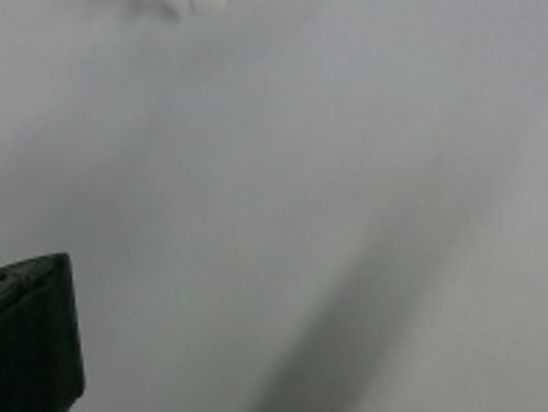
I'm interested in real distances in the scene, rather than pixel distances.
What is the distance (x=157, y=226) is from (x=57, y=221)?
0.093ft

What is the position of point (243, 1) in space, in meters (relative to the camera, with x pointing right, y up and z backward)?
(-0.009, 0.064, -0.196)

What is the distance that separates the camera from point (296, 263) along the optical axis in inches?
6.99

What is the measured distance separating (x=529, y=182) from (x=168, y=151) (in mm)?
112

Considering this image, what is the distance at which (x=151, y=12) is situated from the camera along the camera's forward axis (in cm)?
19.5

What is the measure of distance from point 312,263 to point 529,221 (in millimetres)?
69

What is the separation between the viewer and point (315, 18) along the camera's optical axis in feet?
0.642

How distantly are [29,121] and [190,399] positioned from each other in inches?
3.71

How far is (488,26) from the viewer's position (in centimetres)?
19.7

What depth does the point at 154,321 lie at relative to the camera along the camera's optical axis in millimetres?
173

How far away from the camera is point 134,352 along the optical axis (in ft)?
0.561

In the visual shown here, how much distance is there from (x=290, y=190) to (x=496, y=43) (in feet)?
0.274

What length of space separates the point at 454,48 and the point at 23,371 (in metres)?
0.165

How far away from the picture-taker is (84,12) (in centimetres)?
19.4

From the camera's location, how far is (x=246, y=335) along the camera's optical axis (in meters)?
0.173

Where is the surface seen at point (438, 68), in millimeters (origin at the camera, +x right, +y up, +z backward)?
(53, 44, -193)

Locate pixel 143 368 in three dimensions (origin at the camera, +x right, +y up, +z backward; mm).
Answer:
(-36, -46, -170)

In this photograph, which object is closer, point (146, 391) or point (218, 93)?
point (146, 391)

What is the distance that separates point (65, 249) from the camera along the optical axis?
0.177m
